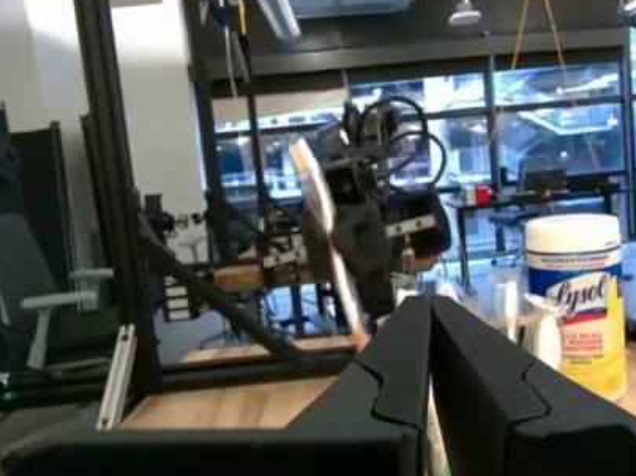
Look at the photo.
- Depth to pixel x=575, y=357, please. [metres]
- 0.54 m
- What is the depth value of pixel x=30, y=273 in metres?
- 2.32 m
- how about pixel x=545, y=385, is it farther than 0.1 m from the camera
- no
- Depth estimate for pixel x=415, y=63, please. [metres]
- 4.49 m
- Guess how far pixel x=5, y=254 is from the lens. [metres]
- 2.27 m
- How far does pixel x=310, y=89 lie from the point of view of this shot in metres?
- 4.58 m
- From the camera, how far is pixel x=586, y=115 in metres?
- 4.40 m
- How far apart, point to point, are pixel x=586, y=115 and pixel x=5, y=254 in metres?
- 4.43 m
